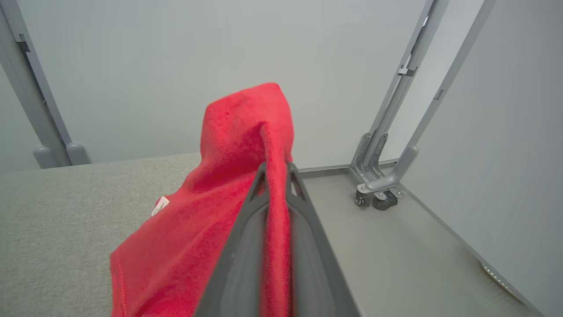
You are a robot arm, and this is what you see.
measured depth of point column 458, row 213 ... 63cm
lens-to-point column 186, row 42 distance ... 52cm
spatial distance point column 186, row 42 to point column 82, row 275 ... 51cm
